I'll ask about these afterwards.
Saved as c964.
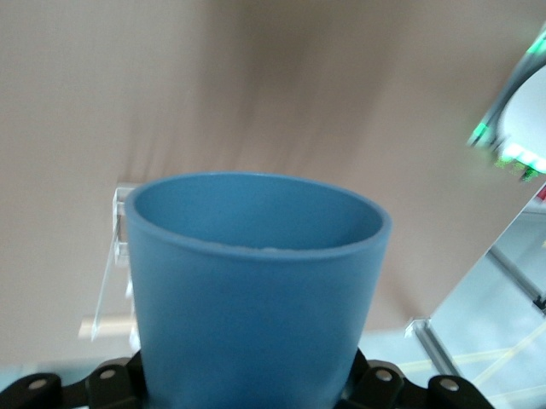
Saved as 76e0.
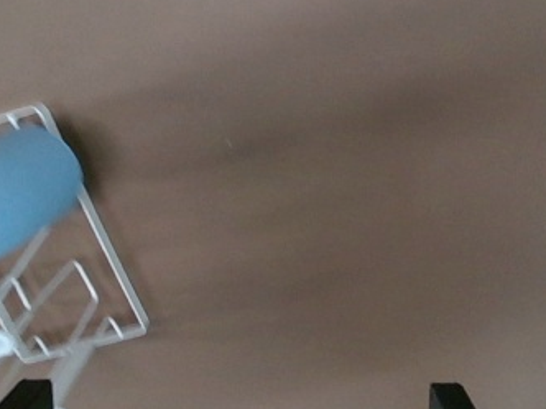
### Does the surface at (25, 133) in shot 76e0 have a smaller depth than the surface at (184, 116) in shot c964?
nope

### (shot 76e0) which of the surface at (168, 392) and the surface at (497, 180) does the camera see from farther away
the surface at (168, 392)

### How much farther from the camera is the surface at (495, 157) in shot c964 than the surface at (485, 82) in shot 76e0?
10.4 cm

